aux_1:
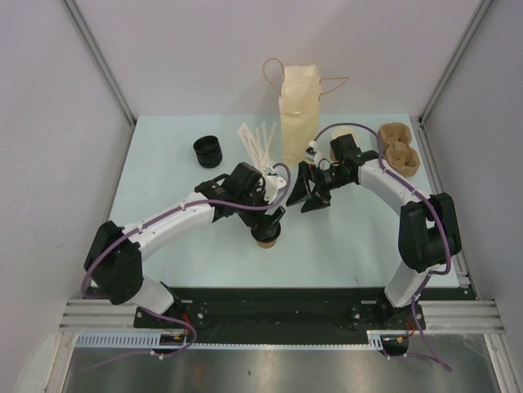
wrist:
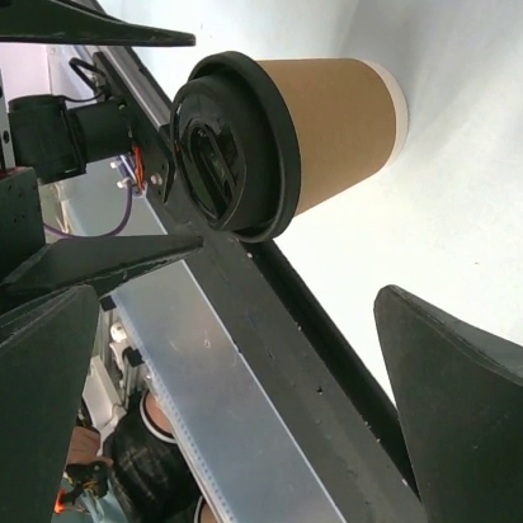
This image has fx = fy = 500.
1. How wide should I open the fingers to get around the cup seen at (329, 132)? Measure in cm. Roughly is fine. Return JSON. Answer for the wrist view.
{"value_cm": 8}
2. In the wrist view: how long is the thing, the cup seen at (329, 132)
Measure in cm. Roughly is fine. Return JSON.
{"value_cm": 11}
